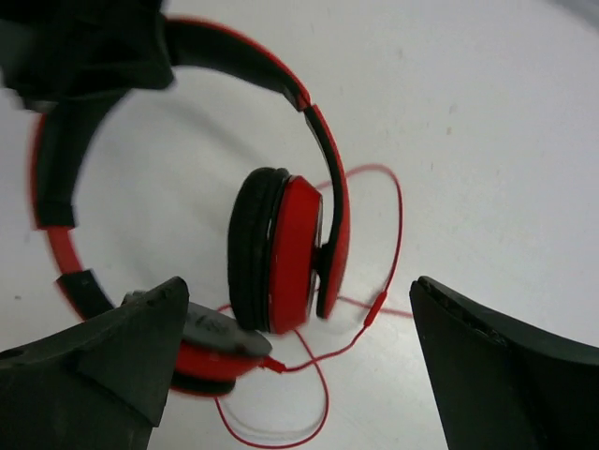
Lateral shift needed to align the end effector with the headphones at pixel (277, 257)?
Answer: 1.1 cm to the left.
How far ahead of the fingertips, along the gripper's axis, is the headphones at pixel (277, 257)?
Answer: 2.6 cm.
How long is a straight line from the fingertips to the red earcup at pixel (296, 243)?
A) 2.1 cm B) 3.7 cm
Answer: B)
